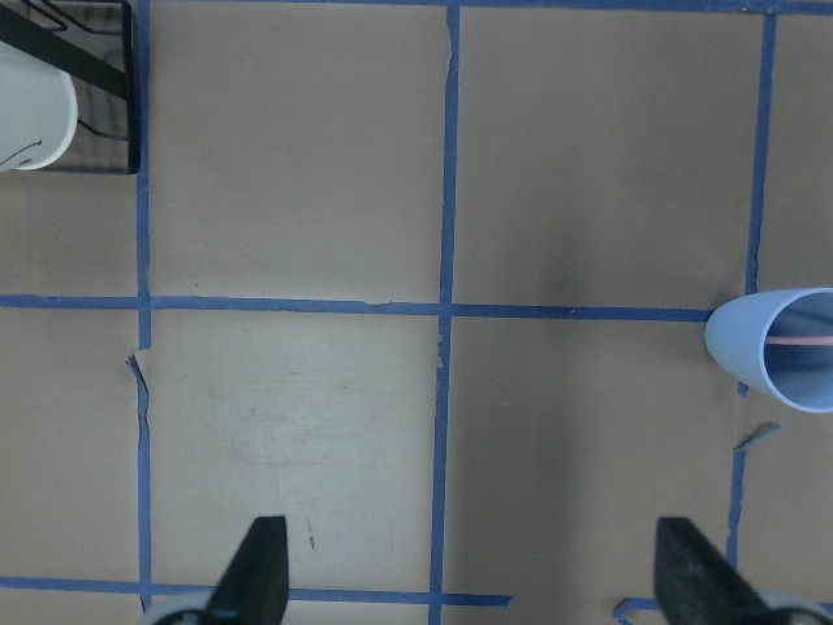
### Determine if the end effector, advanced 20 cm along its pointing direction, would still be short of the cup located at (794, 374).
yes

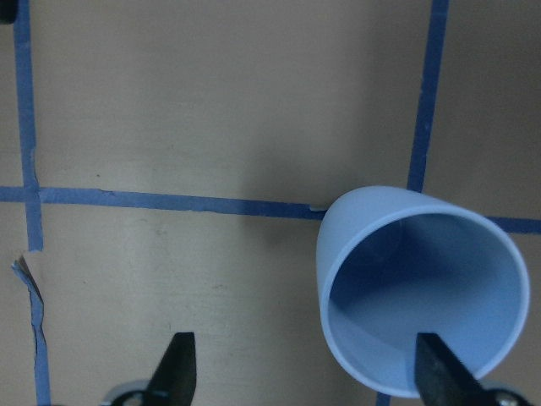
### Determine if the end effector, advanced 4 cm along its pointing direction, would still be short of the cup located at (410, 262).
yes

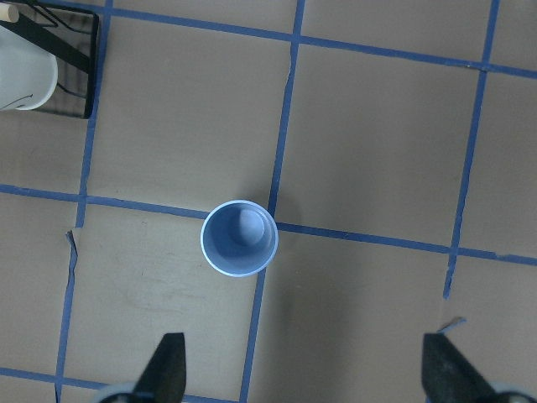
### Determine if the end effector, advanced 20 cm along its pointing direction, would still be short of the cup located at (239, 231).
yes

